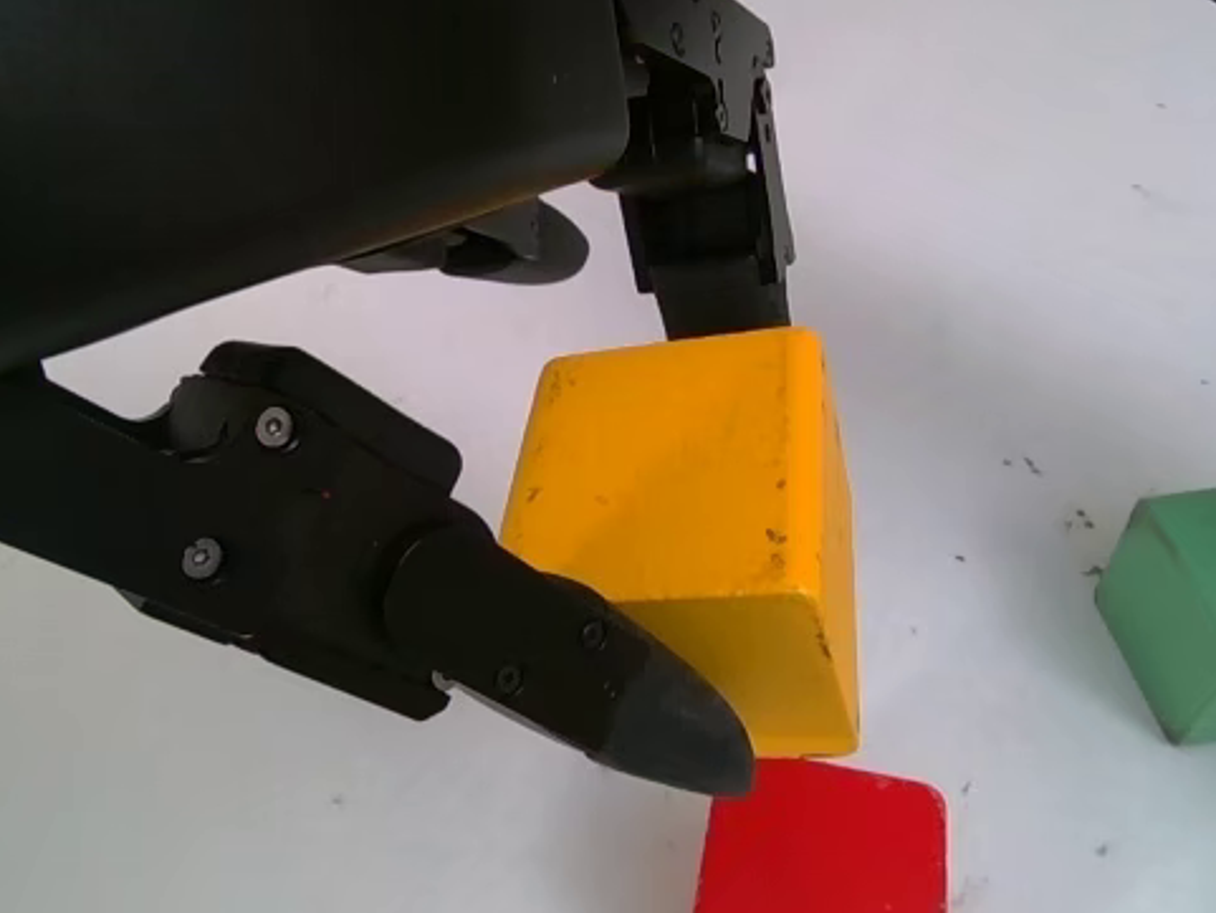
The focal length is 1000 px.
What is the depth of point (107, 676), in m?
0.315
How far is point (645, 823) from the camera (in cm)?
26.6
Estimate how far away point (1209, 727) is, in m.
0.246
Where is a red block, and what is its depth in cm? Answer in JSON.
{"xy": [822, 899], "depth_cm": 19.5}
